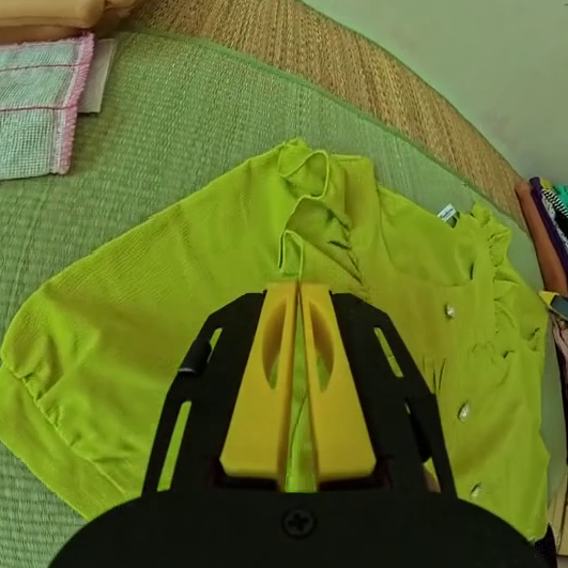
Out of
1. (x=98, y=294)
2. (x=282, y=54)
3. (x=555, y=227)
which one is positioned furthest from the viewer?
(x=555, y=227)

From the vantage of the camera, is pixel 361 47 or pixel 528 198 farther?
pixel 528 198

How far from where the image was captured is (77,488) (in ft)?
0.588

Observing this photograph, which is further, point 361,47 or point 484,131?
point 484,131

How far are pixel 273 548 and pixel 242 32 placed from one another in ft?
2.024

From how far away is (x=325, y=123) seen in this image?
0.442 m

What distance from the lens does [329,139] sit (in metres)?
0.436

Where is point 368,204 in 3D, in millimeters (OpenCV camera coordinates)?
(117, -110, 399)

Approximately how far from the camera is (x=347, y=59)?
552mm

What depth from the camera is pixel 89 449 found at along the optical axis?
0.192 meters

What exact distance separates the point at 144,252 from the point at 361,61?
0.662 meters

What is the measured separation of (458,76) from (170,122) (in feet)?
2.977

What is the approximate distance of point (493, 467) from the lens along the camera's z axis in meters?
0.441

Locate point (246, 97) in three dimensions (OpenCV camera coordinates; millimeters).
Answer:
(-55, -262, 378)

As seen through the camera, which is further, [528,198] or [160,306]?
[528,198]

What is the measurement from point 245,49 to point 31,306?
47.6 cm

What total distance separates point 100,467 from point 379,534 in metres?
0.253

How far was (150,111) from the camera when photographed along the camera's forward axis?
30.4 cm

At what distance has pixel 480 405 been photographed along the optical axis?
1.511 feet

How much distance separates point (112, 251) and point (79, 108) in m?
0.179

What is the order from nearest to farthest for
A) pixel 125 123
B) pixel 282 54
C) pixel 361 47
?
1. pixel 125 123
2. pixel 282 54
3. pixel 361 47

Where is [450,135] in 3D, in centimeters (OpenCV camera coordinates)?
(47.4, -43.2, 72.3)

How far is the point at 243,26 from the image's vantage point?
42.2cm
